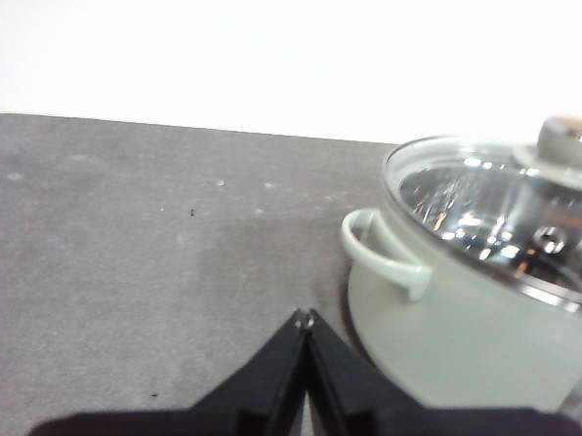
Question: Which side would I find the lid on relative to my fingers, left or right?
Answer: Easy: right.

Question: What's the approach distance from the fingertips to the lid? Round it.
Answer: The lid: 28 cm.

